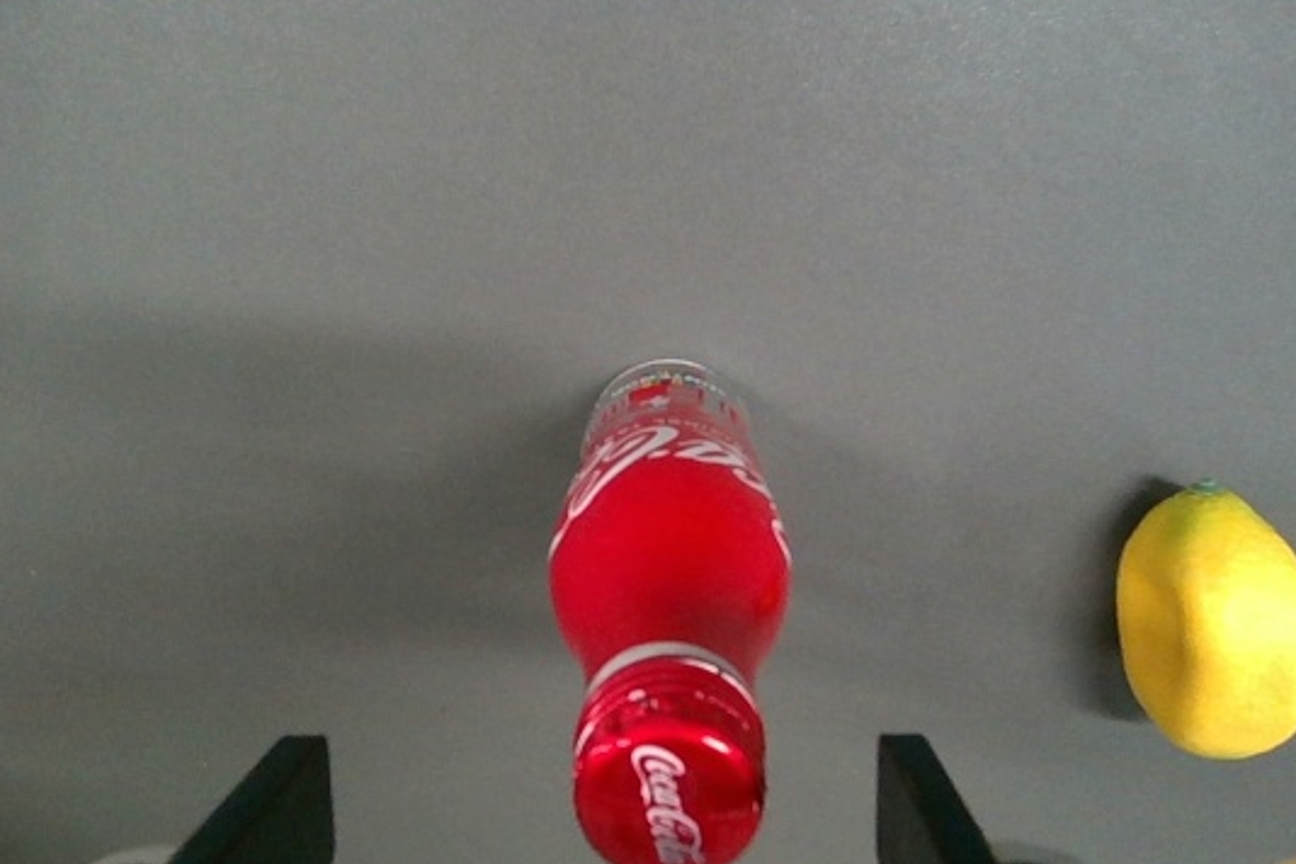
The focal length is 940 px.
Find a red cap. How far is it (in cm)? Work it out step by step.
Location: (671, 734)
Endpoints: (576, 769), (760, 769)
Size in pixels = 760 - 576 = 184 px
Actual size ≈ 2.3 cm
Distance from the camera = focal length · actual size / size in pixels = 940 · 2.3 / 184 = 11.8 cm
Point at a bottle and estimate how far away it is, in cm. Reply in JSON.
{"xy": [671, 559], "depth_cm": 15.8}
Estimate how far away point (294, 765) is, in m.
0.128
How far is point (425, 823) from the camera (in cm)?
33.9
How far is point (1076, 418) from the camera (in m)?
0.296
